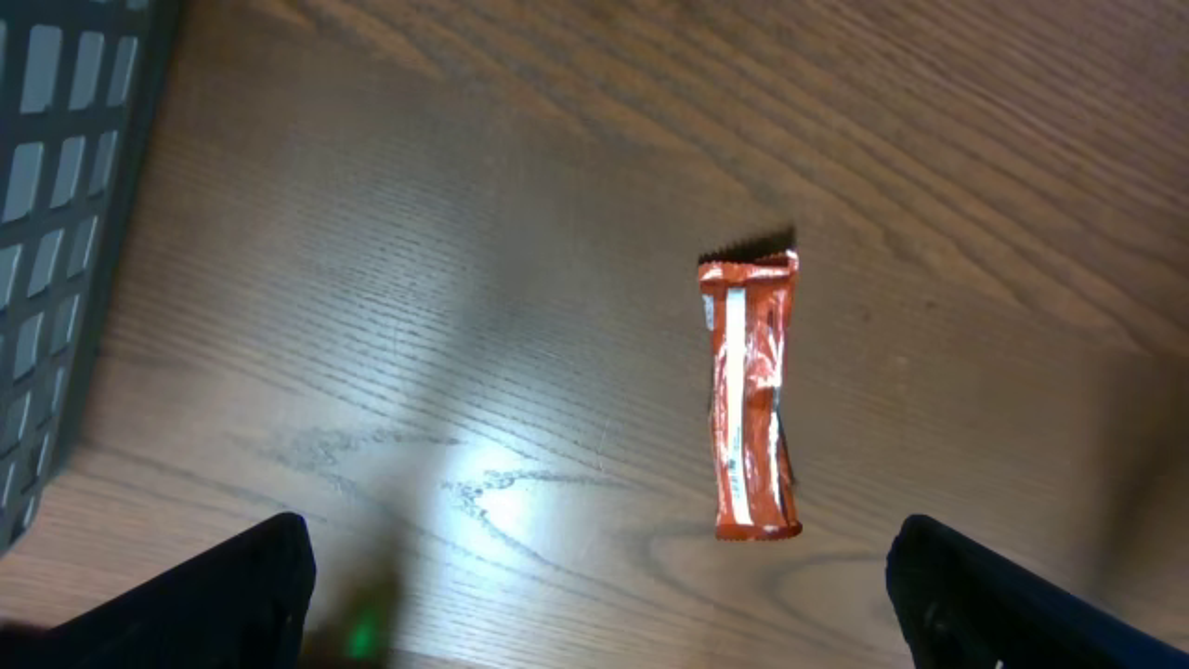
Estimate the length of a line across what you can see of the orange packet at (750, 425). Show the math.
True size ≈ 17.8 cm
Edge pixels: (748, 244), (752, 540)
Size in pixels = √((752 − 748)² + (540 − 244)²) = 296 px
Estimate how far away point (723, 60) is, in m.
0.29
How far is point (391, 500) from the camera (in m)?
0.35
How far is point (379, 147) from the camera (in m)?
0.29
